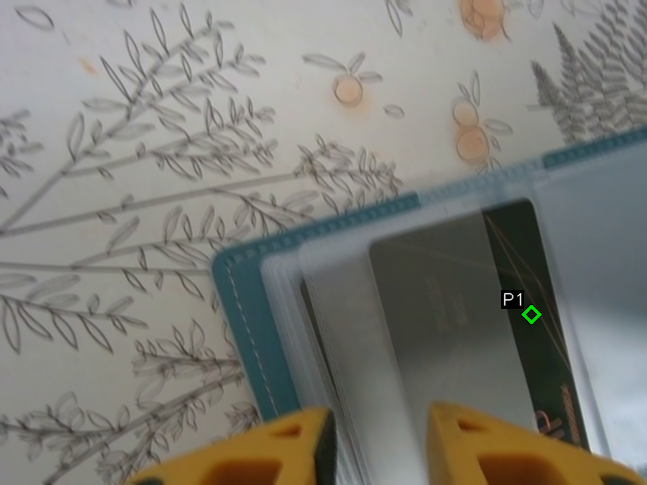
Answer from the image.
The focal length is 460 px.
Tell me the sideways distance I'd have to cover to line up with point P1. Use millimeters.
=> 44 mm to the right
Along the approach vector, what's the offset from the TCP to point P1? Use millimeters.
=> about 43 mm
